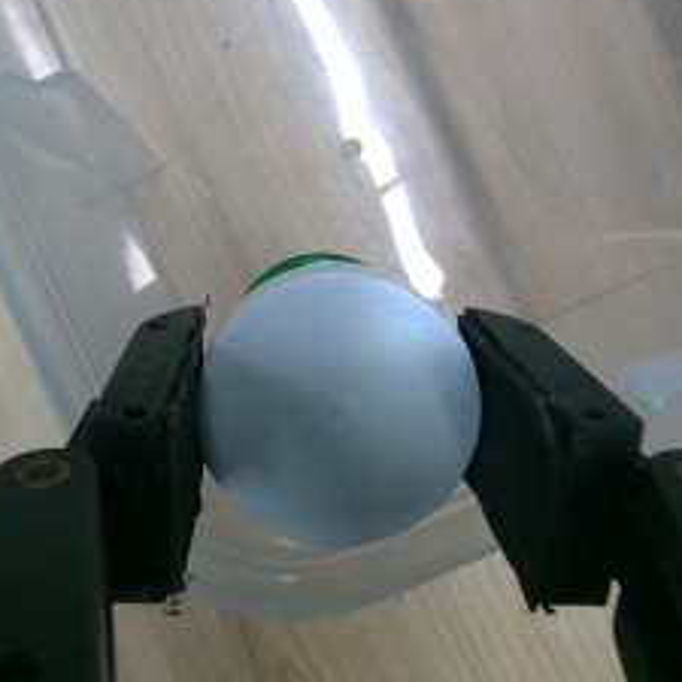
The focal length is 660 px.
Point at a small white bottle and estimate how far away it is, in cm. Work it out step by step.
Pixel: (337, 416)
Edges: (222, 331), (457, 487)
Size in the image = √((457 - 222)² + (487 - 331)²) = 282 px
Real size ≈ 3.7 cm
Depth = focal length · real size / size in the image = 660 · 3.7 / 282 = 8.7 cm
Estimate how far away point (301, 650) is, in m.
0.21
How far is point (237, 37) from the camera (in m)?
0.20
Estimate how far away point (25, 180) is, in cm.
20.3
